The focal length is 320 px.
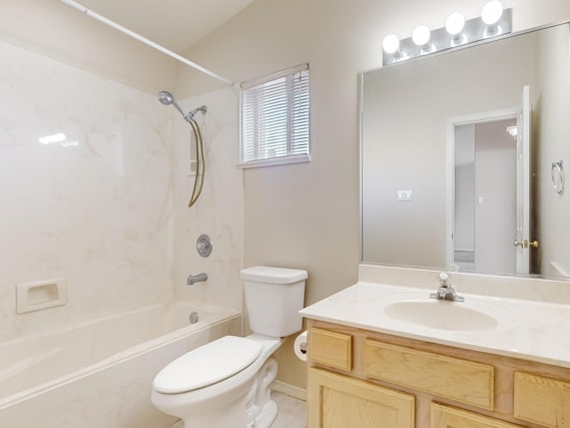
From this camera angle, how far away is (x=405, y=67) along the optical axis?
5.11 ft

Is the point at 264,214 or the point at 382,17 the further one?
the point at 264,214

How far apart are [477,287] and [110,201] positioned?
223cm

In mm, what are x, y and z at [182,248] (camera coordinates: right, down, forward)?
(-798, 267, 2501)

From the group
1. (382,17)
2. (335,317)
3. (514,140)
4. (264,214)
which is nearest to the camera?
(335,317)

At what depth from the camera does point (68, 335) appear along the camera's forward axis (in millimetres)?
1917

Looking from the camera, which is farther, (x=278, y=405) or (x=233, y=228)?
(x=233, y=228)

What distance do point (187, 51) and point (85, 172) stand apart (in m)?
1.18

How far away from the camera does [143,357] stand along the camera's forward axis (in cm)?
159

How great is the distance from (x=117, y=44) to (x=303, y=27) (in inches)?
51.2

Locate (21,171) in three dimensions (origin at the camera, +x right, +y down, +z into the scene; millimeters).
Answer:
(-1442, -231, 1775)

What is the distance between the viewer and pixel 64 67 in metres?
1.93

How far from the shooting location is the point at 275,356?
1.99 m

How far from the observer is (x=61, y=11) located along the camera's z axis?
1907mm

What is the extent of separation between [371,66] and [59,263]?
211cm

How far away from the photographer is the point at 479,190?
1411 millimetres

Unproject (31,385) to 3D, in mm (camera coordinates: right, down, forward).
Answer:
(-1319, 893, 1687)

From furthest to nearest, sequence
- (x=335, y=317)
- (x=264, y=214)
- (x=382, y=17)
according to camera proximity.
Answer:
1. (x=264, y=214)
2. (x=382, y=17)
3. (x=335, y=317)

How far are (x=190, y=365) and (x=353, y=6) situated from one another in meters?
1.97

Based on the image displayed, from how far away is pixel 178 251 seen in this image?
253cm

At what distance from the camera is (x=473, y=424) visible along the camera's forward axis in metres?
0.87

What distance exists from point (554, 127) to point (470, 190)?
1.27ft

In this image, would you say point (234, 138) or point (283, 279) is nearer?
point (283, 279)
